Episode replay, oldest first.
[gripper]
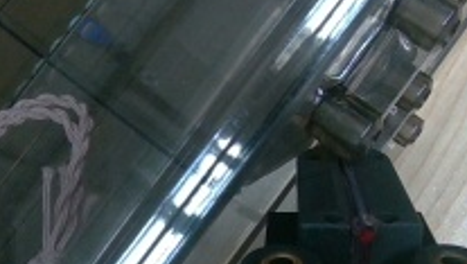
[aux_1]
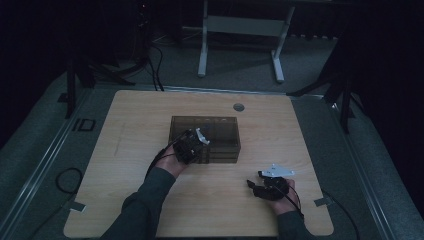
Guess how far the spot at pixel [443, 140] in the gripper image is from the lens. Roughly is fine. Approximately 0.16 m.
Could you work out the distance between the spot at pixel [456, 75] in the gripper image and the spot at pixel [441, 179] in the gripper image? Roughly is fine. 0.04 m
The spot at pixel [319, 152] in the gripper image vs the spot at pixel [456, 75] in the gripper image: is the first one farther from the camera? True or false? False
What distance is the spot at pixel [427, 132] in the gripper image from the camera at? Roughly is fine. Somewhere near 0.17 m.
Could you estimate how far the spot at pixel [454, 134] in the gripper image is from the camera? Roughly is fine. 0.16 m from the camera.
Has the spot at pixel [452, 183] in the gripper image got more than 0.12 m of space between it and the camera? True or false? True
